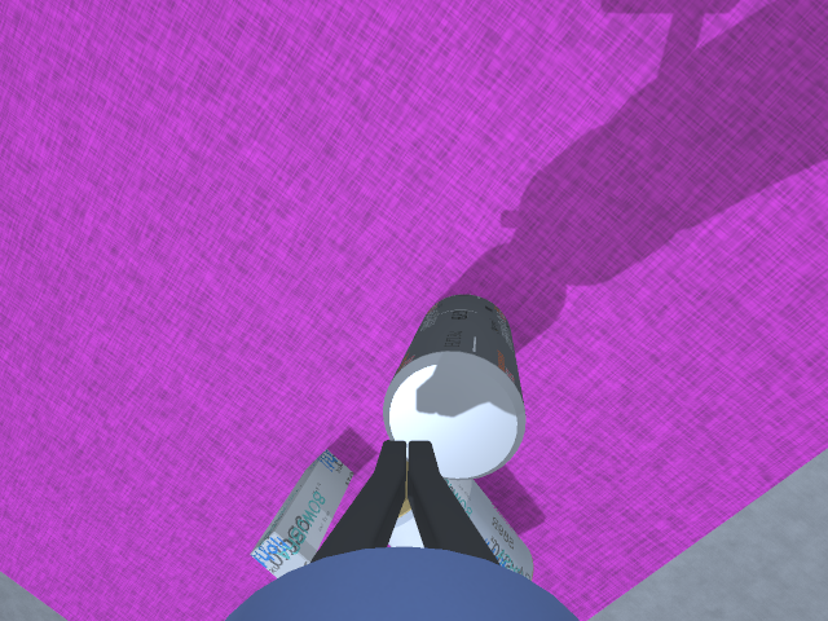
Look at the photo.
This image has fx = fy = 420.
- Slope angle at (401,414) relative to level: 0 degrees
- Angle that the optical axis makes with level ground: 72 degrees
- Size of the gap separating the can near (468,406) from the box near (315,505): 119 millimeters
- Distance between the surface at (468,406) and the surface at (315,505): 177 millimeters
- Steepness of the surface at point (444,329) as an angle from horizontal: 90 degrees
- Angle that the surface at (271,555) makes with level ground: 0 degrees
